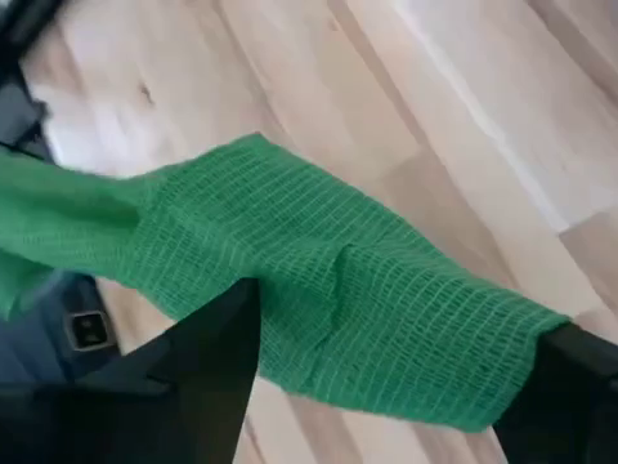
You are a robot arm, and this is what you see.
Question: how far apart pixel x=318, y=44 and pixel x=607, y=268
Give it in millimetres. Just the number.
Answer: 295

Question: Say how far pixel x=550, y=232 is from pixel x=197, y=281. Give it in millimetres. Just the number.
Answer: 263

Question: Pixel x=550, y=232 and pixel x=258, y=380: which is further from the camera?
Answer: pixel x=258, y=380

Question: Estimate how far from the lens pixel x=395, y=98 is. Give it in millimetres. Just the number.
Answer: 346

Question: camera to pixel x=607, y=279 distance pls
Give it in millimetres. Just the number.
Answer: 270

